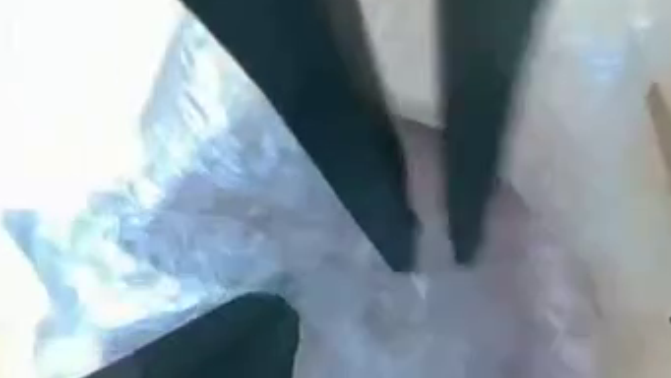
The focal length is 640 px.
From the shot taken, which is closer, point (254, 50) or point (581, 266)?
point (254, 50)

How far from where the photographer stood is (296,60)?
0.098 meters

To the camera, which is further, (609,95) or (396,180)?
(609,95)

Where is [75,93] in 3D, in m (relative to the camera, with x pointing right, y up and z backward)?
(-0.098, 0.037, -0.262)

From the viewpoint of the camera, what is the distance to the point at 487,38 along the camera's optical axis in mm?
93

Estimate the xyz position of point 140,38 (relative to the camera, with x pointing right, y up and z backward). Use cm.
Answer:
(-7.3, 5.8, -25.8)

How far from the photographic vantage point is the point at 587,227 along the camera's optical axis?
0.638ft

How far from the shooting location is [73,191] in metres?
0.253

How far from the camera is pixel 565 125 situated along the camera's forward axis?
0.665 feet

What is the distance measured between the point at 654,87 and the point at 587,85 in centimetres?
2.2

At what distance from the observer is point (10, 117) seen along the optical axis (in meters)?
0.269

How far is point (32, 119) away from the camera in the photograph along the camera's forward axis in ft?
0.871

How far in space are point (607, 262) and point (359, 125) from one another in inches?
4.82

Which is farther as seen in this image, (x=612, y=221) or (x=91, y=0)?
(x=91, y=0)

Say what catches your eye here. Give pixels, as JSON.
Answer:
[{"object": "bubble wrap", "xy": [431, 256]}]

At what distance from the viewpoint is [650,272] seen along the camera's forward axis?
0.611 feet
